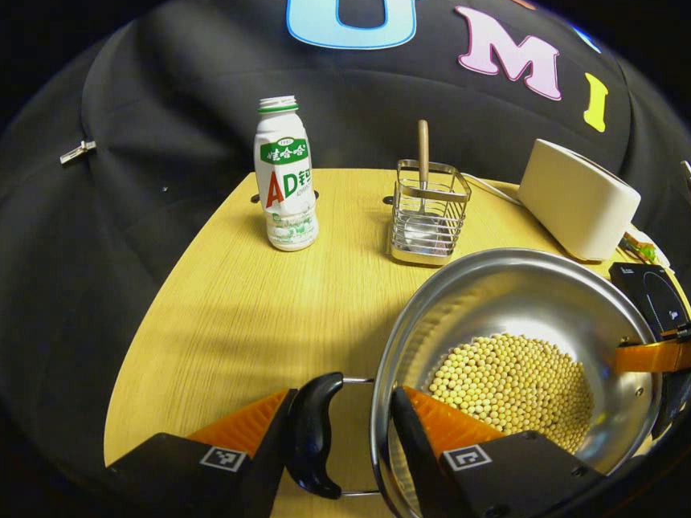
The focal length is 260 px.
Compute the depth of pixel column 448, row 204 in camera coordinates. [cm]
24.0 centimetres

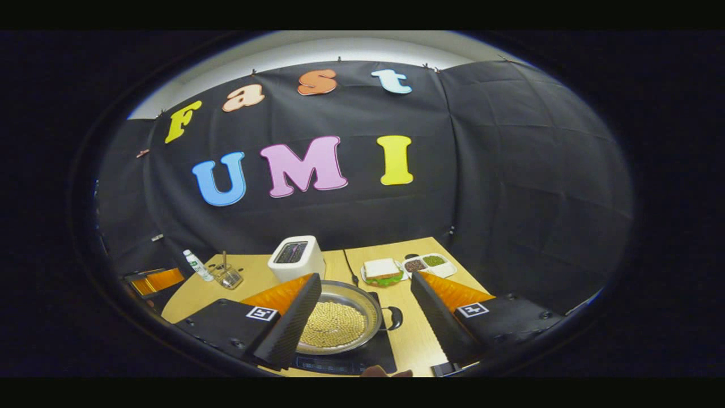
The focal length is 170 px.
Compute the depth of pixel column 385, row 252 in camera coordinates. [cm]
64.9 centimetres

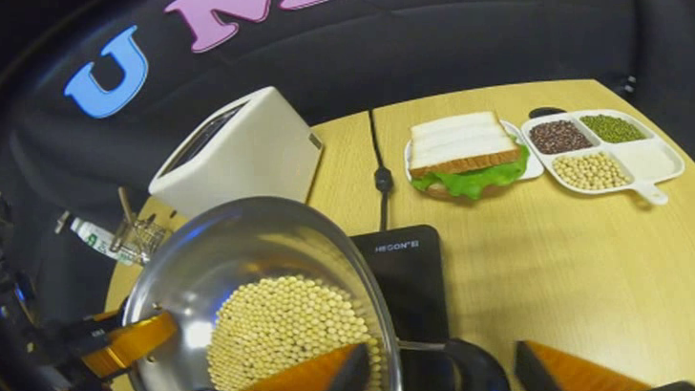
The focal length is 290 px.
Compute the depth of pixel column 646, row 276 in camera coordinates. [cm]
11.3 centimetres

